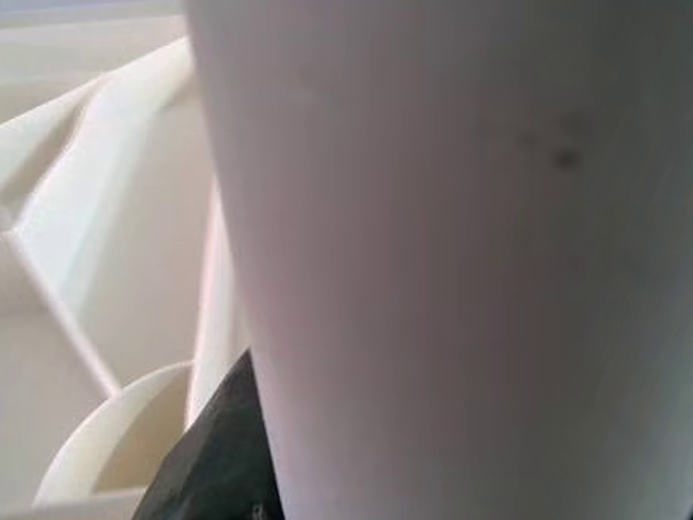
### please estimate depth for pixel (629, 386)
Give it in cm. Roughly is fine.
5cm

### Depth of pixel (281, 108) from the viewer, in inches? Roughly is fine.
2in

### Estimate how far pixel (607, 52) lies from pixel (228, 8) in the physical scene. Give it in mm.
27mm

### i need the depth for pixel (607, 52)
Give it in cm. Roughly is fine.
4cm

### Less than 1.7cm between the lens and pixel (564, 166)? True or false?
False

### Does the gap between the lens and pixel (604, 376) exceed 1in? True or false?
True

